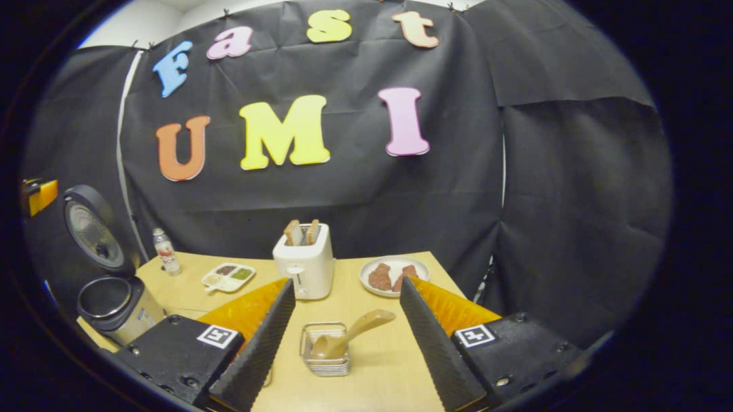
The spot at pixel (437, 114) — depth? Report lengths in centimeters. 77 centimeters
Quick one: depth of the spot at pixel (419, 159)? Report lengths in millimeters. 802 millimeters
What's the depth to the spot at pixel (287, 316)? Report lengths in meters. 0.12 meters
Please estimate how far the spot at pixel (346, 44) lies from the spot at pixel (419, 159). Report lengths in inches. 25 inches
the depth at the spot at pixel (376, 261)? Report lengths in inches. 27 inches
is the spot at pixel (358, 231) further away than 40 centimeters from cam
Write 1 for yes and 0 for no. 1
